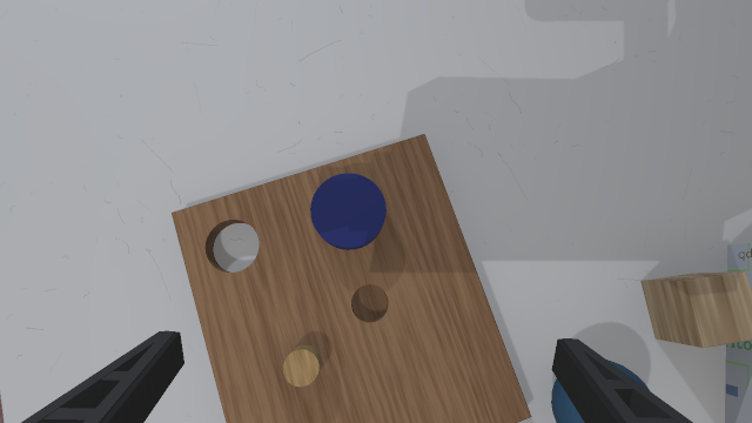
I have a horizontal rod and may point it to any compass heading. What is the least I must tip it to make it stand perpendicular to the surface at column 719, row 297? 90 deg
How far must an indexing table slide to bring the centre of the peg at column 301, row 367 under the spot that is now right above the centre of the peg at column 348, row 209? 7cm
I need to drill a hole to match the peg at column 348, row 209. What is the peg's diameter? 4cm
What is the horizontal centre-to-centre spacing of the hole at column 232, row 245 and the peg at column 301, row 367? 7cm
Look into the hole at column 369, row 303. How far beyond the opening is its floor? 1cm
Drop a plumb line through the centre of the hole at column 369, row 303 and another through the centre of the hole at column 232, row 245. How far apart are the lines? 7cm
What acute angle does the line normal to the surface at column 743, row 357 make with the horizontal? 0 deg
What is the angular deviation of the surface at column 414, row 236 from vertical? 90 deg
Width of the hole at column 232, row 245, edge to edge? 3cm
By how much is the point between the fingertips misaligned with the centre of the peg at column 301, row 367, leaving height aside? 3cm
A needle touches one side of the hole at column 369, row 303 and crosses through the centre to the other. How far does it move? 2cm
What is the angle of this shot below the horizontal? 80 deg
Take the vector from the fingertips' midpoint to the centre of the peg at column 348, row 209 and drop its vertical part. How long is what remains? 5cm
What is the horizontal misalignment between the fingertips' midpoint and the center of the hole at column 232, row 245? 7cm
